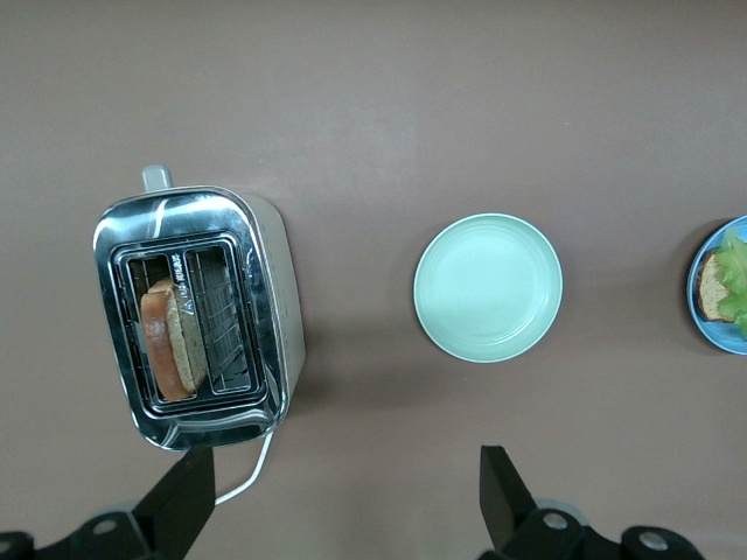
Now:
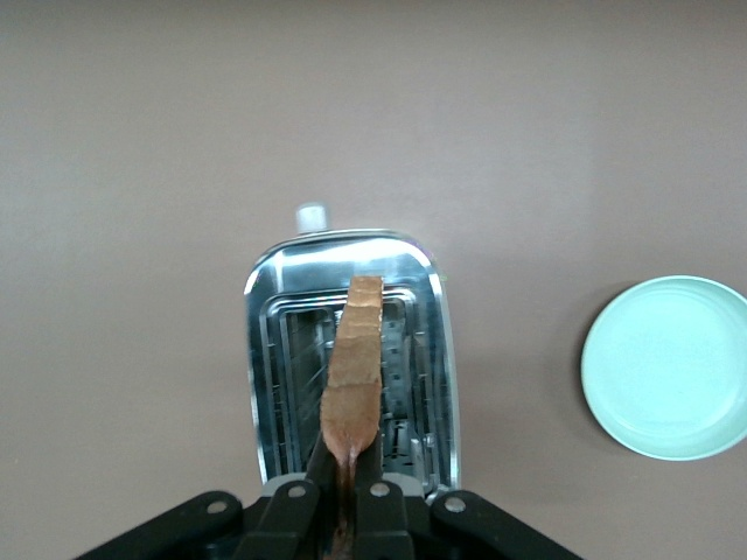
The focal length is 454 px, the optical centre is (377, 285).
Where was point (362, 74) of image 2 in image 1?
[208, 41]
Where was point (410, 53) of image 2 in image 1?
[251, 21]
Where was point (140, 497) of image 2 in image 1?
[43, 438]
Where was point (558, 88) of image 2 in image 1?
[384, 53]
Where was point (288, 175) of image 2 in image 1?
[149, 139]
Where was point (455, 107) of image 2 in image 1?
[296, 72]
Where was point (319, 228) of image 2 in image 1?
[162, 186]
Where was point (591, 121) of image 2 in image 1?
[413, 83]
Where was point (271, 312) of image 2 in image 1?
[117, 259]
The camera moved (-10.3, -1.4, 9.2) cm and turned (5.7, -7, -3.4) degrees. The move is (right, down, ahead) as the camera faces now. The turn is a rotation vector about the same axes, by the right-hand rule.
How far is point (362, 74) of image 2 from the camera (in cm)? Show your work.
Same point in image 1: (208, 41)
Lens distortion: small
Without the rotation = (208, 41) rotated by (-5.7, 7, 3.4) degrees = (287, 96)
Parallax in x = 287 - 362 = -75 px
Pixels from centre = 287 - 377 = -90 px
Depth = (focal length * move right - pixels from centre * move ahead) / parallax = (454 * (-10.3) - (-90) * 9.2) / (-75) = (-4676.2 - (-828)) / (-75) = -3848.2 / (-75) = 51.3 cm
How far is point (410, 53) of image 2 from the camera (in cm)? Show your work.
Same point in image 1: (251, 21)
Lens distortion: small
Without the rotation = (251, 21) rotated by (-5.7, 7, 3.4) degrees = (327, 79)
Parallax in x = 327 - 410 = -83 px
Pixels from centre = 327 - 377 = -50 px
Depth = (focal length * move right - pixels from centre * move ahead) / parallax = (454 * (-10.3) - (-50) * 9.2) / (-83) = (-4676.2 - (-460)) / (-83) = -4216.2 / (-83) = 50.8 cm
